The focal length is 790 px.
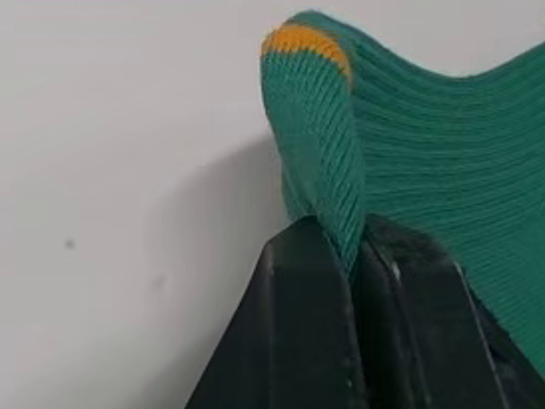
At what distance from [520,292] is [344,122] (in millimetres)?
64

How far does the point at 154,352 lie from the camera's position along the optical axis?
0.140 m

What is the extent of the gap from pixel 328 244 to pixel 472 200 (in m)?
0.076

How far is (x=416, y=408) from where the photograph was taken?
0.063 metres

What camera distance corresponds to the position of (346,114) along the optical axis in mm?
100

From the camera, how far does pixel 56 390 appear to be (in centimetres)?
13.2

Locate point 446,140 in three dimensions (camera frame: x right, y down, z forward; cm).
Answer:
(3.4, -1.3, 15.5)

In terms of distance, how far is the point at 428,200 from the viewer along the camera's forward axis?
0.147m

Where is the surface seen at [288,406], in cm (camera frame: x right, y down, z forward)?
(0.1, 1.5, 6.2)

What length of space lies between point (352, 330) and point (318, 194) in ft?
0.081

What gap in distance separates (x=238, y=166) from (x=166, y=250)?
25 millimetres

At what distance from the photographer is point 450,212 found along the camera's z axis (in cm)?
14.8

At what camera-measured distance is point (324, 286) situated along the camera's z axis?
74 millimetres

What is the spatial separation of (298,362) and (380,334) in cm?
1.0

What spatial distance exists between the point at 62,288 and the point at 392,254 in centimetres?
8.2

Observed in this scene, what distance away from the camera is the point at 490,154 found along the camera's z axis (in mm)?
158

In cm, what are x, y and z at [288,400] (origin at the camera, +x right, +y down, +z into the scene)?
(0.1, 1.5, 6.2)

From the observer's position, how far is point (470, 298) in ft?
0.242
